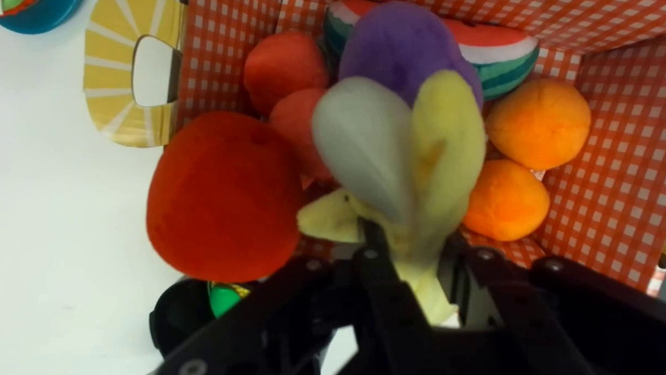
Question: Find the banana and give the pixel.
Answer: x=367, y=143

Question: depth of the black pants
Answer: No black pants in view, so I can't say.

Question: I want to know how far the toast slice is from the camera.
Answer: This photo doesn't show any toast slice.

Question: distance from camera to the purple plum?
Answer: 17.7 cm.

